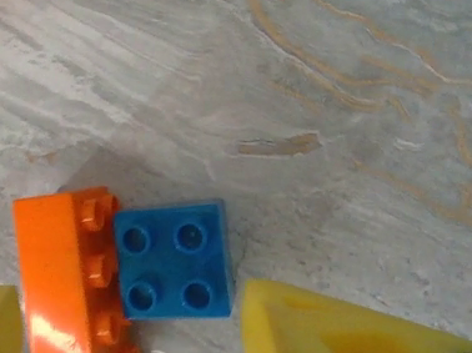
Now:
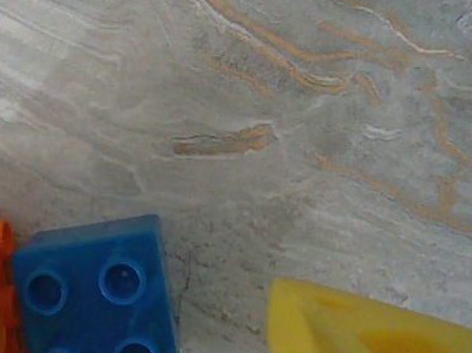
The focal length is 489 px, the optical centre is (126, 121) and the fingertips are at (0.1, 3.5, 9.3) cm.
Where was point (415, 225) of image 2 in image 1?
[437, 222]
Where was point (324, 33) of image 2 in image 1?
[363, 63]
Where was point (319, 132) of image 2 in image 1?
[356, 142]
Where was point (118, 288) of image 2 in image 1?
[186, 243]
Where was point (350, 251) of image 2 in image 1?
[379, 239]
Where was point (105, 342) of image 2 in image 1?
[175, 280]
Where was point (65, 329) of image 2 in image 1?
[147, 268]
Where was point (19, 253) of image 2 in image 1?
[118, 214]
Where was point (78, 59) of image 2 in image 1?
[169, 78]
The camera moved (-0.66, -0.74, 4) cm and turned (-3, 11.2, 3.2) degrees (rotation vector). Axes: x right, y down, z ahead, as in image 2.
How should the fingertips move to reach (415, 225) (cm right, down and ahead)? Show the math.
In image 1: (437, 222)
Lens distortion: small
Corrected for the turn = (437, 222) rotated by (3, -11.2, -3.2) degrees = (318, 174)
Shift in x = 318 - 415 = -97 px
Pixels from centre = 318 - 126 = 192 px
Depth = (focal length × move right - pixels from centre × move ahead) / shift = (489 × (-0.66) - 192 × 4) / (-97) = (-322.74 - 768) / (-97) = -1090.74 / (-97) = 11.2 cm
Right of the camera = (x - centre x) × depth / focal length = (415 - 126) × 11.2 / 489 = 6.6 cm
Down from the camera = (y - centre y) × depth / focal length = (225 - 121) × 11.2 / 489 = 2.4 cm
Offset = (right, down, depth) - fingertips = (6.6, 2.4, 11.2) - (0.1, 3.5, 9.3) = (6.5, -1.1, 1.9) cm
Would the fingertips close on that exact spot? no
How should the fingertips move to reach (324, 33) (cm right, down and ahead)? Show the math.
In image 1: (363, 63)
Lens distortion: small
Corrected for the turn = (363, 63) rotated by (3, -11.2, -3.2) degrees = (251, 32)
Shift in x = 251 - 324 = -73 px
Pixels from centre = 251 - 126 = 125 px
Depth = (focal length × move right - pixels from centre × move ahead) / shift = (489 × (-0.66) - 125 × 4) / (-73) = (-322.74 - 500) / (-73) = -822.74 / (-73) = 11.3 cm
Right of the camera = (x - centre x) × depth / focal length = (324 - 126) × 11.3 / 489 = 4.6 cm
Down from the camera = (y - centre y) × depth / focal length = (33 - 121) × 11.3 / 489 = -2.0 cm
Offset = (right, down, depth) - fingertips = (4.6, -2.0, 11.3) - (0.1, 3.5, 9.3) = (4.5, -5.5, 2.0) cm
Would the fingertips close on that exact spot? no
